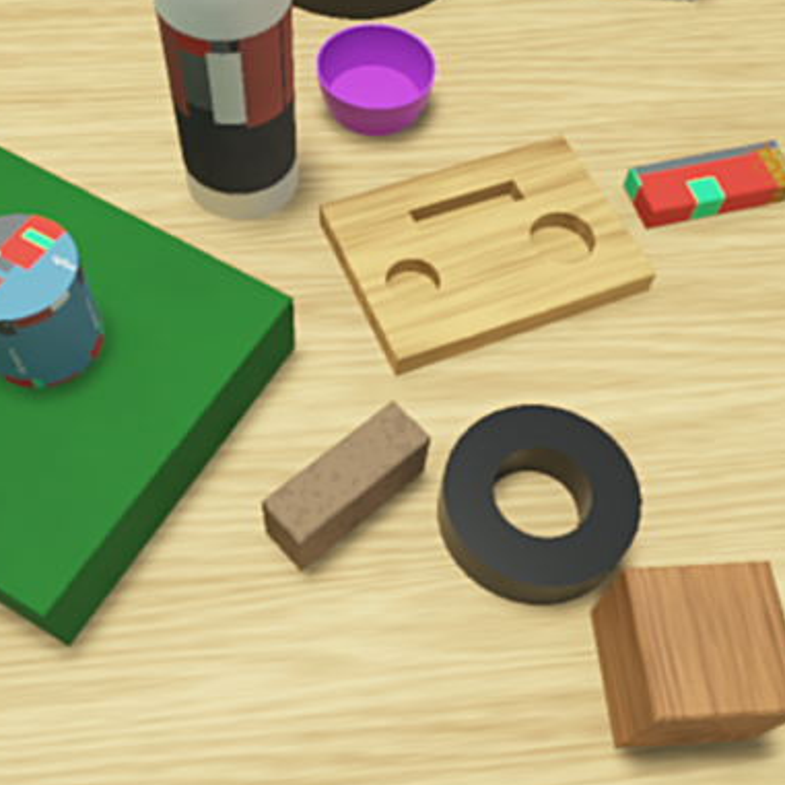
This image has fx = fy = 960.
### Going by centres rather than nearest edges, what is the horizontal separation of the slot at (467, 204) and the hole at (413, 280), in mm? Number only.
43

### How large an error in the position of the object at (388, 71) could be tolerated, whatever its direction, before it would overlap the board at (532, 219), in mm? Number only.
30

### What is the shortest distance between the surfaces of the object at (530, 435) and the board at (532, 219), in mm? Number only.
35

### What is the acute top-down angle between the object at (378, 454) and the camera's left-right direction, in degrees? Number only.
43

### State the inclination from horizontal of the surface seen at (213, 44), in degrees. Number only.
89

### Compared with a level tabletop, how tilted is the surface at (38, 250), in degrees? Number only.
0

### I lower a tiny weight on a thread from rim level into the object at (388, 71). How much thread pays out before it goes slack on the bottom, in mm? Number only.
18

